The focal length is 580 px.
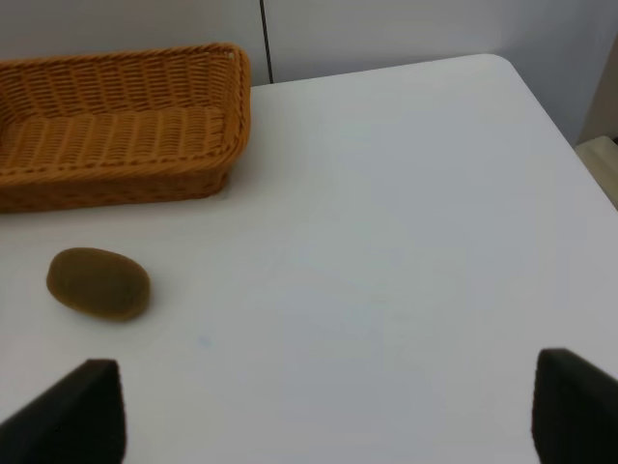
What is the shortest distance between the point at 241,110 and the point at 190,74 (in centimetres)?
11.5

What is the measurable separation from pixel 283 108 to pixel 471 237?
265 millimetres

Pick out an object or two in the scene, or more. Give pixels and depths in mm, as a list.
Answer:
- kiwi (98, 282): 430 mm

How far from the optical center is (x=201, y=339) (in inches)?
17.32

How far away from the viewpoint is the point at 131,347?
1.444 ft

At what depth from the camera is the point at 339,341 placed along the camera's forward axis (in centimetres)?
43.0

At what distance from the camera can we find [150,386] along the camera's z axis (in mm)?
416

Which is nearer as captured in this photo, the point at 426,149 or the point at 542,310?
the point at 542,310

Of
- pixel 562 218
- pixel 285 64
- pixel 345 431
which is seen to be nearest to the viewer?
pixel 345 431

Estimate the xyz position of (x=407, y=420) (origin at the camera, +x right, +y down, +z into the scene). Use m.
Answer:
(0.066, 0.120, 0.384)

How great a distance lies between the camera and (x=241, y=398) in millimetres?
404

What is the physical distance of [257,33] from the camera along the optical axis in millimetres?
659

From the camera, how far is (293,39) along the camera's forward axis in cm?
66.9

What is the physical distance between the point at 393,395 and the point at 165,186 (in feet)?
0.887

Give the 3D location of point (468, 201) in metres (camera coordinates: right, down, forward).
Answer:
(0.145, -0.031, 0.523)

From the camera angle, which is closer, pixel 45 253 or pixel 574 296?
pixel 574 296

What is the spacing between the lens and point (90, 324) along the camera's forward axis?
0.458 m

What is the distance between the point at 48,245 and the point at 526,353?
40.6 cm
